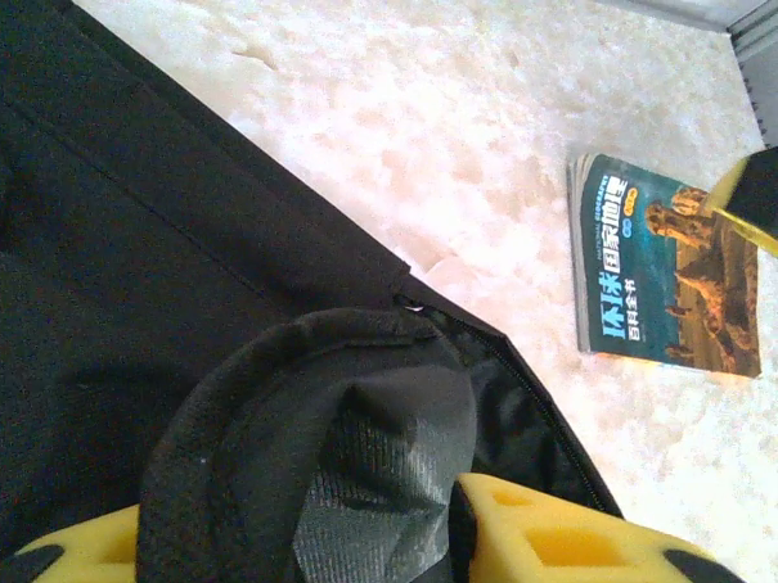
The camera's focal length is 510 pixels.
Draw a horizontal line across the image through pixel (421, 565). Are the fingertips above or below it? above
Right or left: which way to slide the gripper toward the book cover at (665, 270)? right
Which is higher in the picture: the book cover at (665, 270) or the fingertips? the book cover at (665, 270)
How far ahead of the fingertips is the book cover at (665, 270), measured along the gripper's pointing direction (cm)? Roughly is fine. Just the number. 34
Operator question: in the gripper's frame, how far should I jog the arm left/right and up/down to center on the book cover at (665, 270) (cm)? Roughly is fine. right: 26, down: 8
